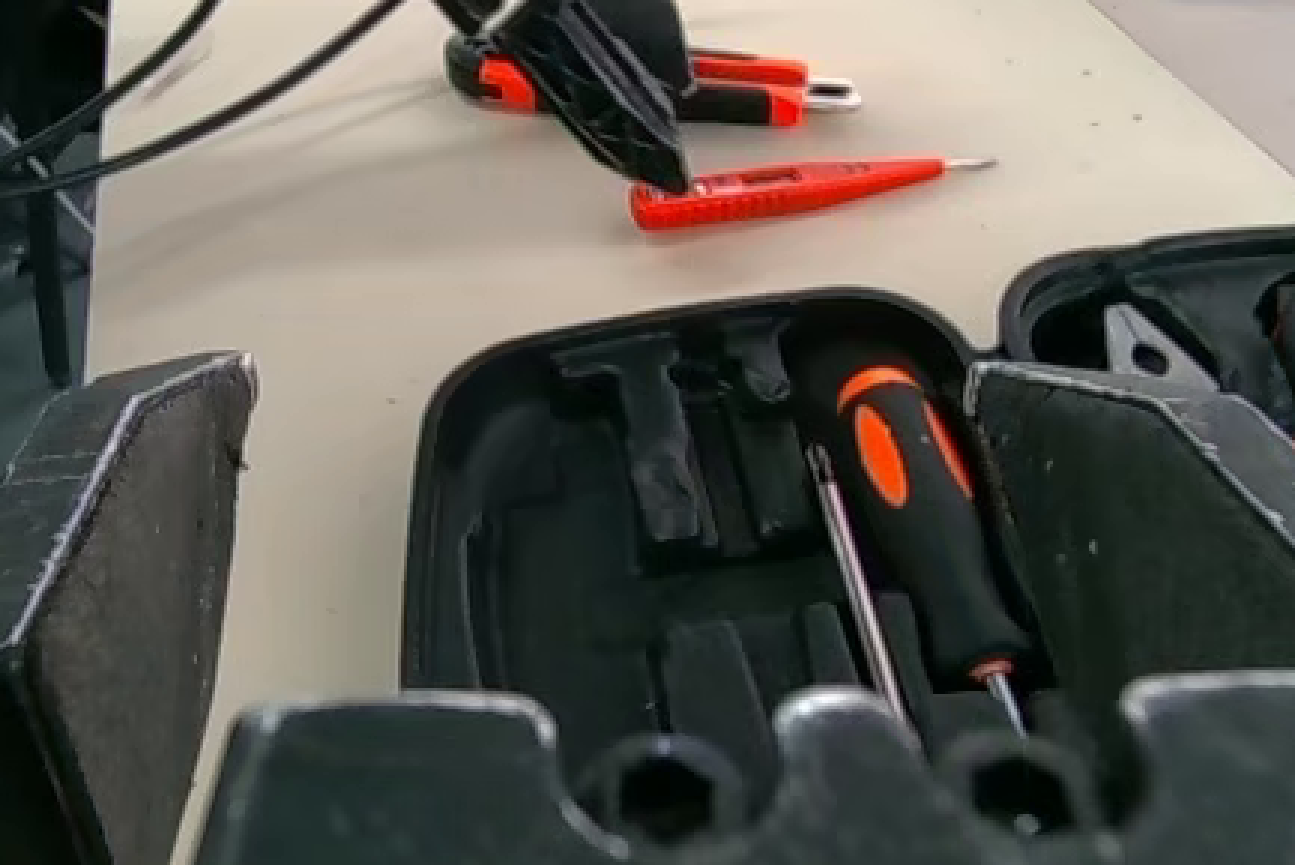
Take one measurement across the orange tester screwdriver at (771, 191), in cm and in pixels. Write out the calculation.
True size ≈ 12.4 cm
Edges: (631, 211), (990, 160)
Size in the image = √((990 - 631)² + (211 - 160)²) = 363 px
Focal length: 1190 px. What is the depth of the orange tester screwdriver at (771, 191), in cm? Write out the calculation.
Distance from the camera = focal length × true size / size in the image = 1190 × 12.4 / 363 = 40.7 cm
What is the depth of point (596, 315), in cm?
36.4
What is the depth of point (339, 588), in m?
0.30
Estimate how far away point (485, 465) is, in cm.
30.1
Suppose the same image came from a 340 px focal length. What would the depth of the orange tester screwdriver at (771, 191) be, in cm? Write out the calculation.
Distance from the camera = focal length × true size / size in the image = 340 × 12.4 / 363 = 11.6 cm
